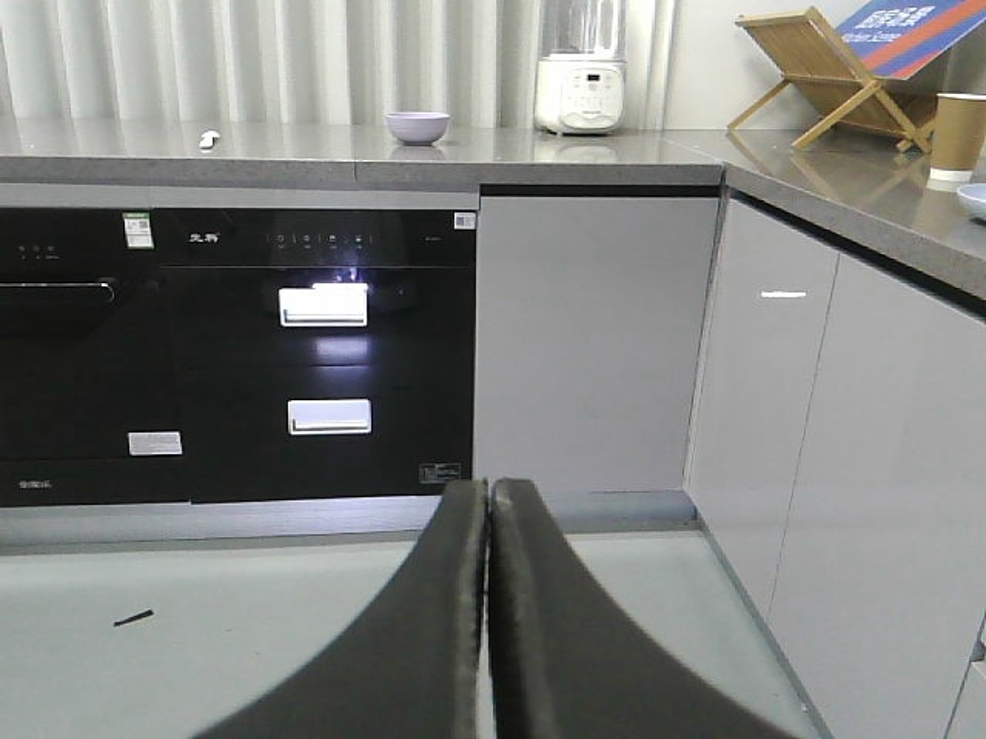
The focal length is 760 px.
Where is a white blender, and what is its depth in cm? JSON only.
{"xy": [583, 31], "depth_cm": 183.8}
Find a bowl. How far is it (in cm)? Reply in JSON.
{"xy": [416, 127], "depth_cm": 155.1}
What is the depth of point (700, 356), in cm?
158.7
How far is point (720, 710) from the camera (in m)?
0.063
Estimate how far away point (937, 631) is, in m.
0.851
